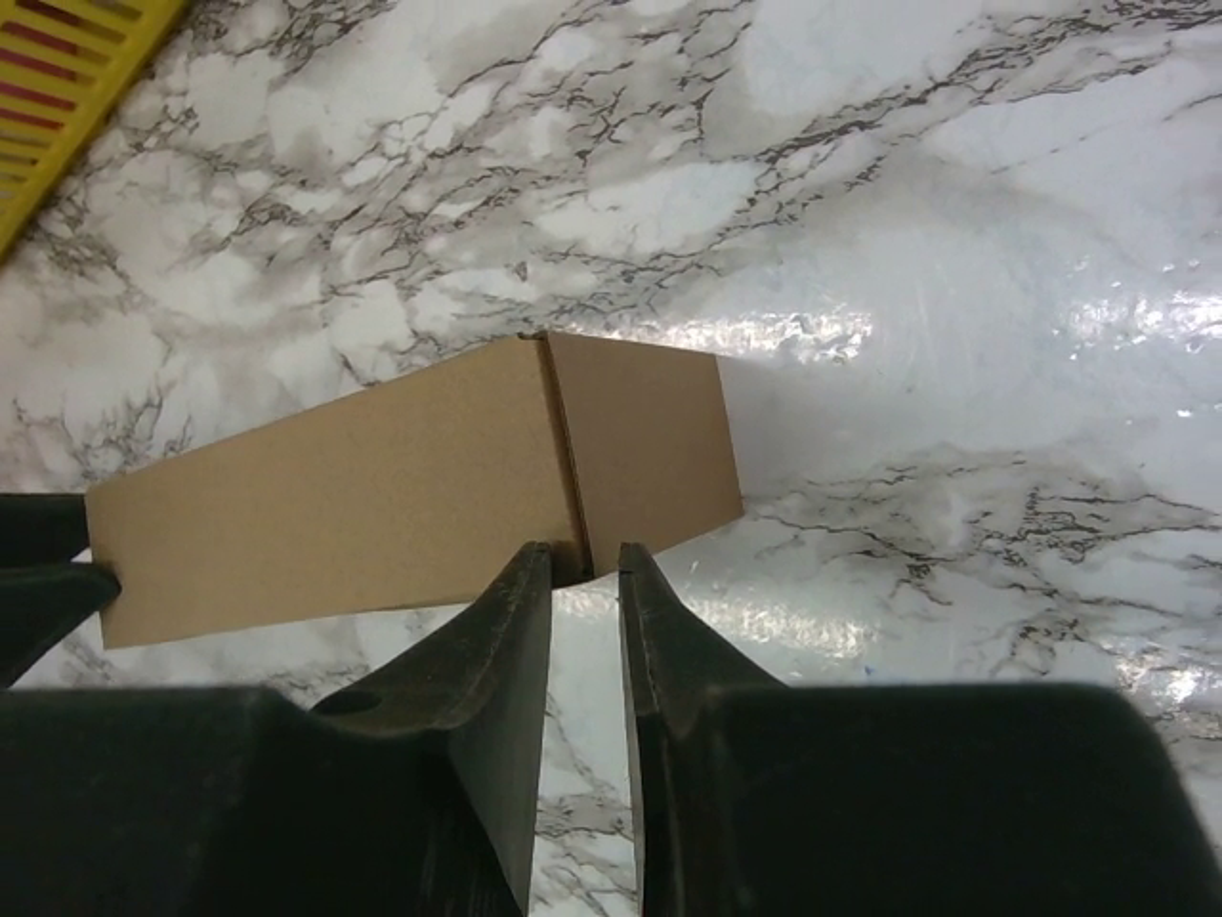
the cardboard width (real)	5.0 cm
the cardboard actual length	19.9 cm
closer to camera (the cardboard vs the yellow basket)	the cardboard
